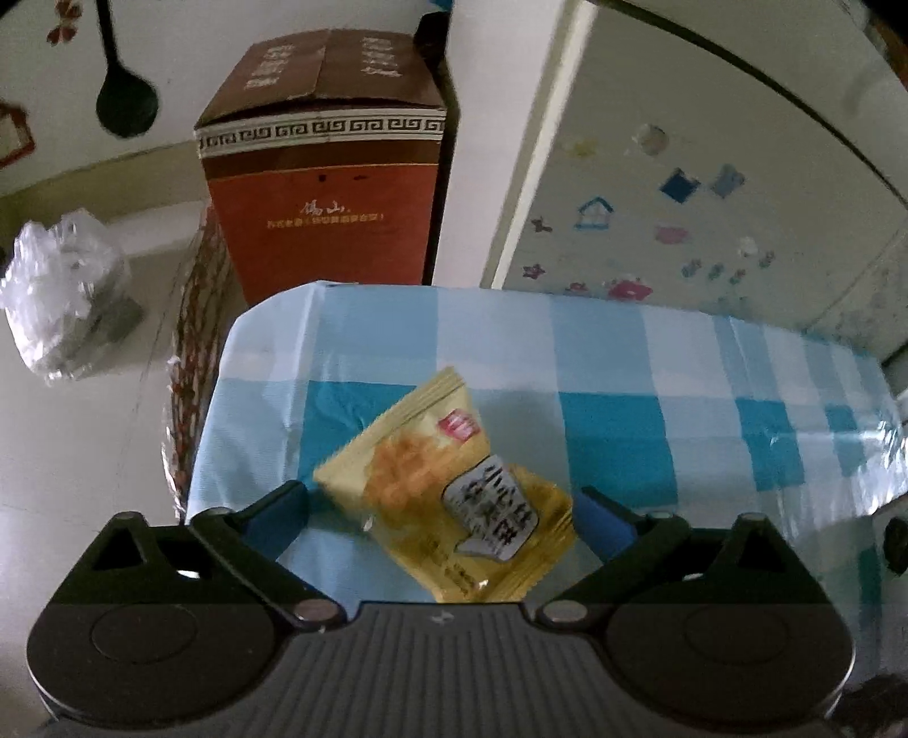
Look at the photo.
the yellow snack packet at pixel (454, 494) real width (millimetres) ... 49
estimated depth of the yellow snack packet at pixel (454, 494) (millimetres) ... 138
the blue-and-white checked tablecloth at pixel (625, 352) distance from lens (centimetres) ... 19.6
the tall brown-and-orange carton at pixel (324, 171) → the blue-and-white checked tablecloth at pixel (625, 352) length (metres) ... 0.274
